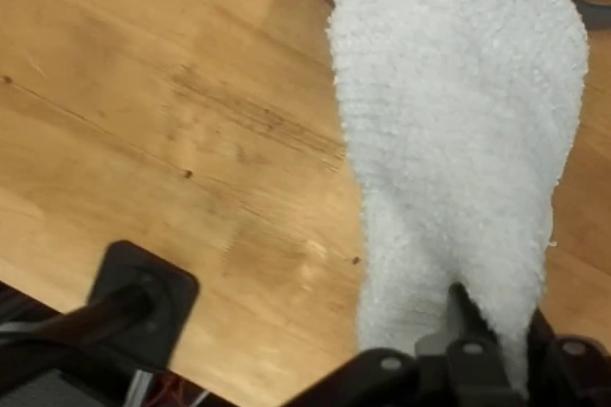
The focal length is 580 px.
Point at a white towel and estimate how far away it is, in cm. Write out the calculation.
Position in the image: (458, 35)
Edge pixels: (353, 171), (562, 171)
Size in the image = 562 - 353 = 209 px
Actual size ≈ 6.2 cm
Depth = focal length · actual size / size in the image = 580 · 6.2 / 209 = 17.2 cm
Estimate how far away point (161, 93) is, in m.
0.422
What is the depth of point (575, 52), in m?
0.167
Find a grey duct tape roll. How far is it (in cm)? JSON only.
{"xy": [602, 17], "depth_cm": 34.7}
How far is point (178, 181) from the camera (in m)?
0.431
